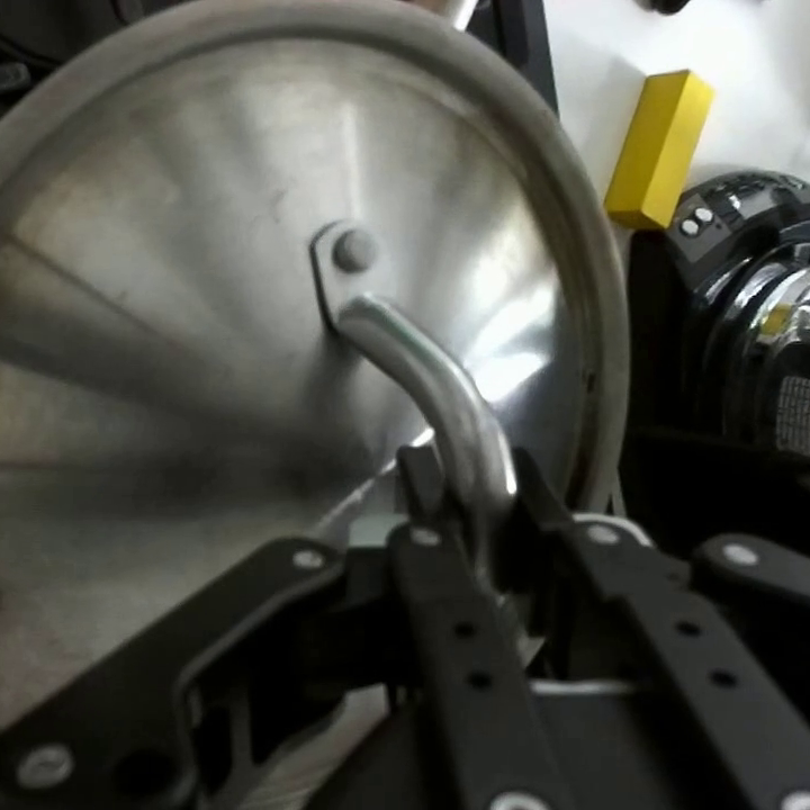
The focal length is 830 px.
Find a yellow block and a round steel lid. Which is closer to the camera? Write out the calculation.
Yellow block: pixel (673, 108), depth ≈ 45.1 cm
Round steel lid: pixel (123, 417), depth ≈ 16.4 cm
Compare the depths: 16.4 < 45.1
Answer: round steel lid
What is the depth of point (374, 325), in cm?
16.3
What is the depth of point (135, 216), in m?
0.158
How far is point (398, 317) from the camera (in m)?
0.163
